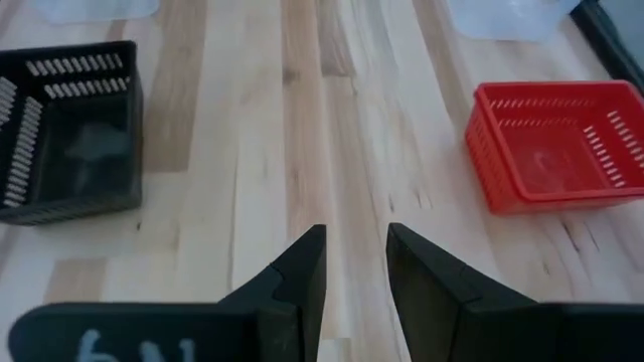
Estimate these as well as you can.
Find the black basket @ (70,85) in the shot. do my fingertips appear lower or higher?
The fingertips are lower in the shot.
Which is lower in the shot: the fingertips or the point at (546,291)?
In the shot, the point at (546,291) appears lower than the fingertips.
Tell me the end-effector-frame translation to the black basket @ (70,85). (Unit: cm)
To get to the black basket @ (70,85): 25.4 centimetres left, 3.6 centimetres up and 22.4 centimetres forward.
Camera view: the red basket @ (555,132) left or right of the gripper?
Should be right.
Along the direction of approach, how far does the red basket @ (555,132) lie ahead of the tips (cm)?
Still 24.3 centimetres.
